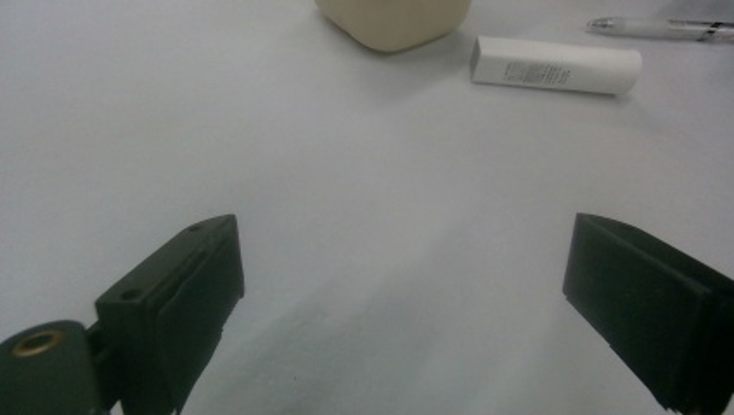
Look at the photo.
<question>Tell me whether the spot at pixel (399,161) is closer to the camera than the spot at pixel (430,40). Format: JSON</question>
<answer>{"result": true}</answer>
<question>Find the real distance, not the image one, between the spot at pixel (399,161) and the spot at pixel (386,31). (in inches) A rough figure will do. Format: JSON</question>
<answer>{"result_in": 3}</answer>
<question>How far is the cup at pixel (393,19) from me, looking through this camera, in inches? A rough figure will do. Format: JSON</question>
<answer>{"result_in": 8}</answer>
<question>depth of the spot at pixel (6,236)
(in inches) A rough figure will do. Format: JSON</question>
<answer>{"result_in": 6}</answer>
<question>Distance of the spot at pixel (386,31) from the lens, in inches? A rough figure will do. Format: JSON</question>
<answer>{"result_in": 8}</answer>
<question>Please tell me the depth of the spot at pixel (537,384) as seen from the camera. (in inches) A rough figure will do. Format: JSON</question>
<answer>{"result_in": 5}</answer>
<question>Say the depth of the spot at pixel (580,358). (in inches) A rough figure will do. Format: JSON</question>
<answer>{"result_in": 5}</answer>
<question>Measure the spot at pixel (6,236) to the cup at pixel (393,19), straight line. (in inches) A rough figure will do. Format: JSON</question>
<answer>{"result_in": 8}</answer>
